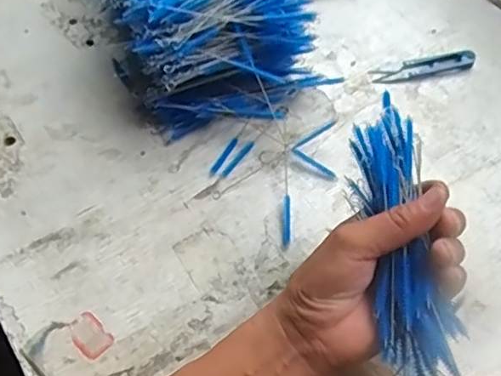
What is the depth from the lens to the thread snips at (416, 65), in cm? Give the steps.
Edges: (371, 79), (475, 58)
Physical span parallel to the image plane ≈ 10.4 cm
Span in pixels = √((475 - 371)² + (79 - 58)²) = 106 px
Focal length ≈ 590 px
Depth = focal length × physical span / span in pixels = 590 × 10.4 / 106 = 57.9 cm
